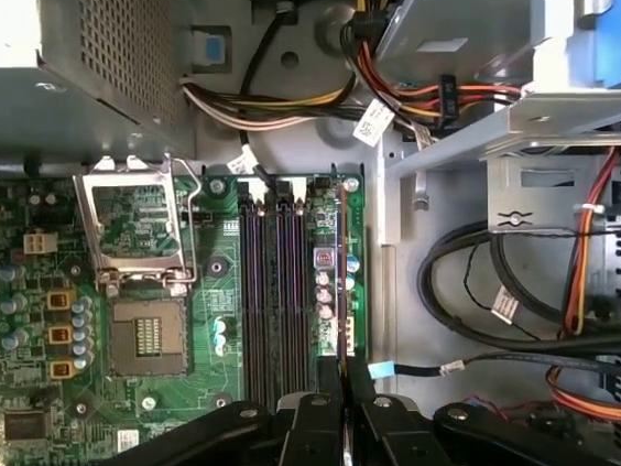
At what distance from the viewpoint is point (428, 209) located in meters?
0.253

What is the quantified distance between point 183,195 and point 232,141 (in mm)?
43

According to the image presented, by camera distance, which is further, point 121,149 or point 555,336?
point 555,336

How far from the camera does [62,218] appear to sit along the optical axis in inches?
8.99

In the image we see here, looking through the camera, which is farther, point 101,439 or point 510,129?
point 101,439

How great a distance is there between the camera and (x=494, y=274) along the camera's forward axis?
25.7 cm

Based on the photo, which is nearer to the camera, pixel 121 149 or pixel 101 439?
pixel 121 149

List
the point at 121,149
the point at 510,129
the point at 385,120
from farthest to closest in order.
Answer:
the point at 385,120 → the point at 121,149 → the point at 510,129

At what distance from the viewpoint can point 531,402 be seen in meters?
0.256

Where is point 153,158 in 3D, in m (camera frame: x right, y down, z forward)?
(-0.075, -0.036, 0.207)

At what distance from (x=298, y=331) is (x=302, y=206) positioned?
0.217ft

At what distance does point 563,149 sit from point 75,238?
0.247 m

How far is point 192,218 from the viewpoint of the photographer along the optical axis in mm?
216

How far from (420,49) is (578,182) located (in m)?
0.096

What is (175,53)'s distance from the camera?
20.4 centimetres

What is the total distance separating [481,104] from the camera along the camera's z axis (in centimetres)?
23.9

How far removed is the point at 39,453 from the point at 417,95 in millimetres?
275

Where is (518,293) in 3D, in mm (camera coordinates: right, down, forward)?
(108, 32, 225)

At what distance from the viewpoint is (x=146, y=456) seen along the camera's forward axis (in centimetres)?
8.6

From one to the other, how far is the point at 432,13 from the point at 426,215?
124 millimetres

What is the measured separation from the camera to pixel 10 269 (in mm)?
227

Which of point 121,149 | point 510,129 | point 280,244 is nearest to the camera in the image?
point 510,129

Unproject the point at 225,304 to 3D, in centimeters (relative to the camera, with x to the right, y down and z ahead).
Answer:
(-4.6, 3.9, 23.5)
